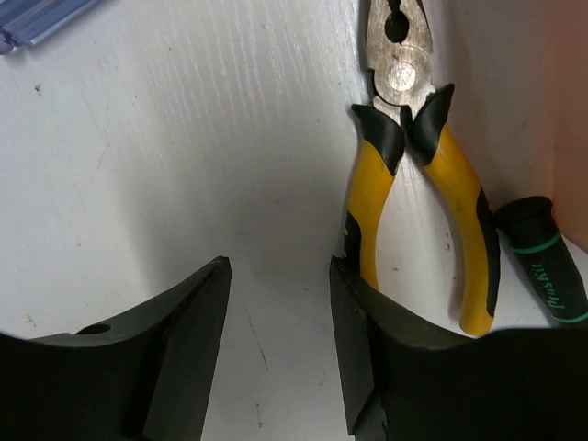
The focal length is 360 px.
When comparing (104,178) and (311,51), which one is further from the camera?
(104,178)

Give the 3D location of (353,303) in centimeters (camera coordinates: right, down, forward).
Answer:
(1.6, 2.1, 9.7)

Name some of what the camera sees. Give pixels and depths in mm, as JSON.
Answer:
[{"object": "yellow pliers", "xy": [459, 193], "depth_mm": 128}]

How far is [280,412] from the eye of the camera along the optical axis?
18.0 centimetres

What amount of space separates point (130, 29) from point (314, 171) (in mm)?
88

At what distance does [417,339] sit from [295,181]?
0.289 feet

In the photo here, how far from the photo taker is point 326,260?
152mm

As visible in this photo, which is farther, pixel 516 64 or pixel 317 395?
pixel 317 395

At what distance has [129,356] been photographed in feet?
0.20

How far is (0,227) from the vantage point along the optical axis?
166 mm

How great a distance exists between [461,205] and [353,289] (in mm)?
55

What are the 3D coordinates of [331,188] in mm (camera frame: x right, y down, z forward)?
(15, -15, 143)

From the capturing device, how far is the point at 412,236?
14.5cm

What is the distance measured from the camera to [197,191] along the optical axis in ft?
0.49

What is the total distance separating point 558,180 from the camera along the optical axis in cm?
13.2

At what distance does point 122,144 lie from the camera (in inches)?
5.80

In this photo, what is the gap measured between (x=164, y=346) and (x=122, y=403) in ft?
0.05

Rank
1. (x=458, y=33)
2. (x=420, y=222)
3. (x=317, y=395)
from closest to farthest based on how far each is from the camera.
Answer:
1. (x=458, y=33)
2. (x=420, y=222)
3. (x=317, y=395)
